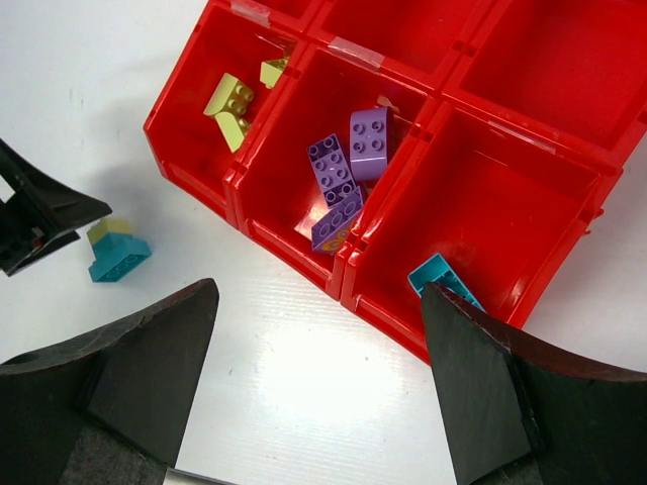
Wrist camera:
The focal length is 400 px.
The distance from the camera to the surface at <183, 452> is 0.419 metres.
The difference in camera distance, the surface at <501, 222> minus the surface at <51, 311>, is -0.188 metres.
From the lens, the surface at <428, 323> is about 0.138 metres away.
